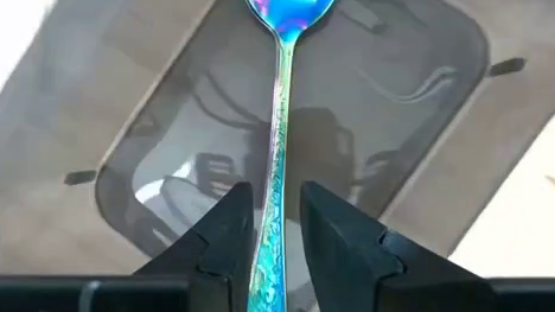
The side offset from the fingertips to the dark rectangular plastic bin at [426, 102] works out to 69 mm right.
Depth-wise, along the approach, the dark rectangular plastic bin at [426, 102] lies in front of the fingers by 67 mm.
